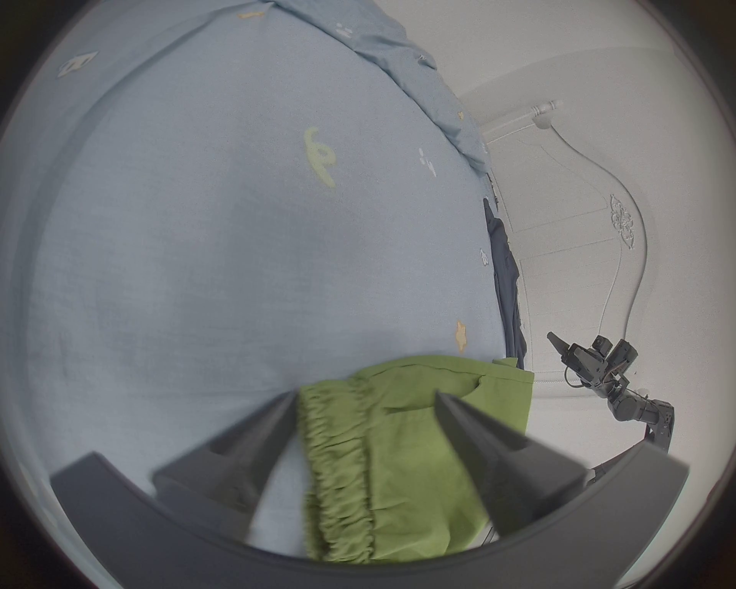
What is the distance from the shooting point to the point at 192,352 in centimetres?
5.6

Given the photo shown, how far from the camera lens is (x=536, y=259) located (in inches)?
27.22

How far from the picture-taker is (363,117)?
160mm

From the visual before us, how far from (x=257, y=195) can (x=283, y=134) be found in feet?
0.17

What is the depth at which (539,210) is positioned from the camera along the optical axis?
66.9 cm

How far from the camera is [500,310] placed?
0.42m

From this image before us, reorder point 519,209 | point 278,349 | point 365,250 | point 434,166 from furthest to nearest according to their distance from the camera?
1. point 519,209
2. point 434,166
3. point 365,250
4. point 278,349

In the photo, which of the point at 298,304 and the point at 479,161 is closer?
the point at 298,304

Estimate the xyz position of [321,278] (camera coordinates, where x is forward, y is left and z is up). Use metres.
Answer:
(0.102, 0.024, 0.009)

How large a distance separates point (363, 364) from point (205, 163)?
0.13 metres

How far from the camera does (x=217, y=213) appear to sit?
69 mm

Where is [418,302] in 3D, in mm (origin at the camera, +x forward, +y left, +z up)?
(163, -42, -7)

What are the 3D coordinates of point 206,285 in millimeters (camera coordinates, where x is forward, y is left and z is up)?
(64, 62, 3)

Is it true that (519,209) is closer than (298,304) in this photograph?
No

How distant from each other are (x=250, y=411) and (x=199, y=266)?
0.06 meters

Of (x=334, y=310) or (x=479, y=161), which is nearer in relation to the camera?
(x=334, y=310)

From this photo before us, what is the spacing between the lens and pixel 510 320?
0.46 m

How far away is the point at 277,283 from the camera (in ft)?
0.28

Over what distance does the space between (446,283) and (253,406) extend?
20.2 centimetres

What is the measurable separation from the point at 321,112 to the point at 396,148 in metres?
0.10

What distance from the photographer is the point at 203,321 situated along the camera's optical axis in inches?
2.42

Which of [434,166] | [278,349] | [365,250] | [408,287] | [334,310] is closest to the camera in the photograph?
[278,349]

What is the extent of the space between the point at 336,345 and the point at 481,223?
479 mm
